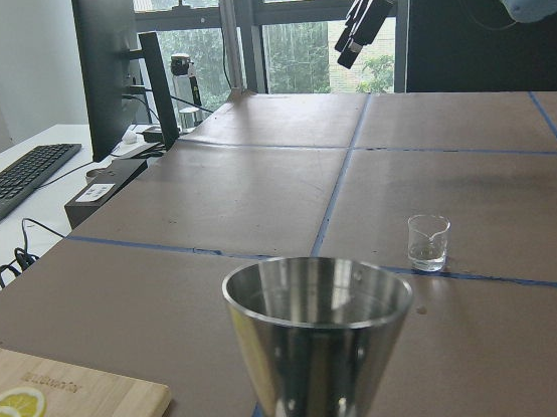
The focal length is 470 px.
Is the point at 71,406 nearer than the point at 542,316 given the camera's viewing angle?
Yes

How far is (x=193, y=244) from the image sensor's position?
69.1cm

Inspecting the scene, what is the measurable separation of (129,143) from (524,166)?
3.246 feet

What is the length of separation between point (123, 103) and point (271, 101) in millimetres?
422

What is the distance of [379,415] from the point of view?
0.420 meters

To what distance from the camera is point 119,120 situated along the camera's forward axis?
1.023m

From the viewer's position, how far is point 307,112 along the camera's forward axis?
47.18 inches

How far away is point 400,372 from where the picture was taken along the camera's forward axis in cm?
45.8

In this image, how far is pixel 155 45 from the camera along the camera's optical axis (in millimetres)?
1066

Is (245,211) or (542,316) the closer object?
(542,316)

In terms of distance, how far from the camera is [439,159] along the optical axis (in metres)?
0.878

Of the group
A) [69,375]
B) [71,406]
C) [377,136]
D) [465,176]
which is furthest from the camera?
[377,136]

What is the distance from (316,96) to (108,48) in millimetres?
580

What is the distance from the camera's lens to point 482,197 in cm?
74.2

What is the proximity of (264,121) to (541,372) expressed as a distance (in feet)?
2.809

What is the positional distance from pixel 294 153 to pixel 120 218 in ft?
1.221

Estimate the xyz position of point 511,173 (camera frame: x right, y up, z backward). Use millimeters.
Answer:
(400, 61, -805)

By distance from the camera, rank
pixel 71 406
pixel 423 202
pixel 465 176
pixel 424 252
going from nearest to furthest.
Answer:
pixel 71 406 < pixel 424 252 < pixel 423 202 < pixel 465 176

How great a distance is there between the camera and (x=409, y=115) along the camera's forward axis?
1.107 metres

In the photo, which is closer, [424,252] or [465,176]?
[424,252]

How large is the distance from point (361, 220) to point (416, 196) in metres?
0.118

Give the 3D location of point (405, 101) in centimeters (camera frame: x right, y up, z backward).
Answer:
(32.7, 27.5, -120.3)

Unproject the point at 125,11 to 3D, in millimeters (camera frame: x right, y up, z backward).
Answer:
(-354, 456, -1072)
